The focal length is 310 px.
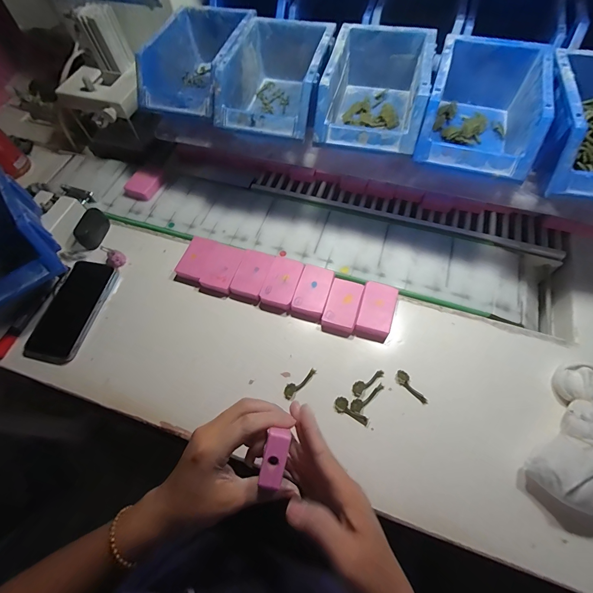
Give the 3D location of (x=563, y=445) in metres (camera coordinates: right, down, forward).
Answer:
(0.272, 0.152, 0.320)

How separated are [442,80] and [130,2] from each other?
0.50 metres

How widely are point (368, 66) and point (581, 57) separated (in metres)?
0.25

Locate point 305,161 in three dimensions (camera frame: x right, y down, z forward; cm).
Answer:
(1.2, -18.1, 42.1)

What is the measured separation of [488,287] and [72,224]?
0.62m

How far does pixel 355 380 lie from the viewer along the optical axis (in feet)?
1.27

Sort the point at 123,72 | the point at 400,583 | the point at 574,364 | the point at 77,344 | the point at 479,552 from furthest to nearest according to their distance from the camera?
1. the point at 123,72
2. the point at 77,344
3. the point at 574,364
4. the point at 479,552
5. the point at 400,583

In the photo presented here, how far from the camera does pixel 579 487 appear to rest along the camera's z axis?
0.970ft

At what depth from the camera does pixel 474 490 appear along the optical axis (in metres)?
0.34

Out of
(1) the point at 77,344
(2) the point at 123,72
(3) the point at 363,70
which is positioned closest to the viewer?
(1) the point at 77,344

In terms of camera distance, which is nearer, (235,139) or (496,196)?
(496,196)

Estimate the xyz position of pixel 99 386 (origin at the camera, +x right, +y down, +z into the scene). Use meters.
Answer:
(-0.251, 0.114, 0.399)

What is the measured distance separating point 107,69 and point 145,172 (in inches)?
6.68

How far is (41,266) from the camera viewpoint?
38.5cm

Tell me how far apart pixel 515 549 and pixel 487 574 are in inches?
23.35

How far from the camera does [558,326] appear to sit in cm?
44.0

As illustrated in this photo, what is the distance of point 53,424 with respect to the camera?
82.4 centimetres

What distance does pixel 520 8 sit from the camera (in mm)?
489

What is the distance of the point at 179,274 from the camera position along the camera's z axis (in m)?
0.46

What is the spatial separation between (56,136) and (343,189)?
0.59 metres

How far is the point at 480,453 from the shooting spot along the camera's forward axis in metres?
0.35

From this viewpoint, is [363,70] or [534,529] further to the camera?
[363,70]
